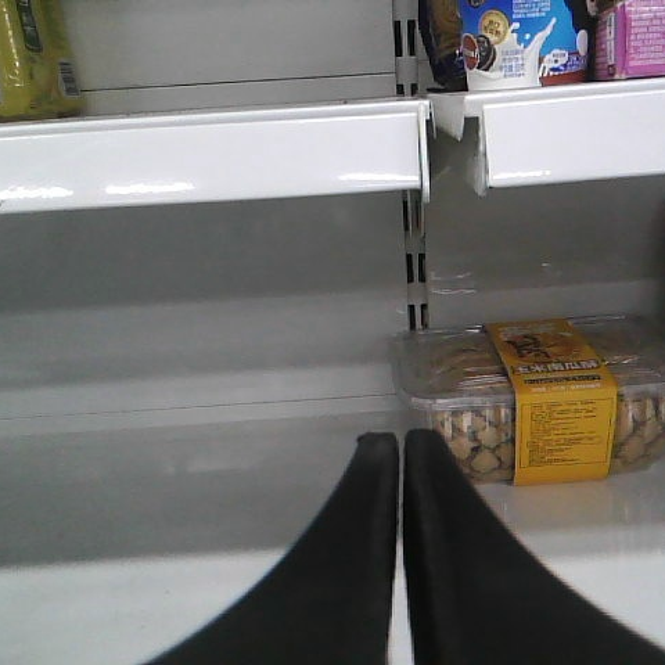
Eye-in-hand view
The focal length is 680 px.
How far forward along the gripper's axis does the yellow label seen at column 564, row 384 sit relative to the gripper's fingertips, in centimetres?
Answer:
Close to 34.0 cm.
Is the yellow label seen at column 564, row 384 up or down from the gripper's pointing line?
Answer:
Move down.
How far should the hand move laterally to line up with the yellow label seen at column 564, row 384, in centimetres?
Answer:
Probably 12.4 cm right.
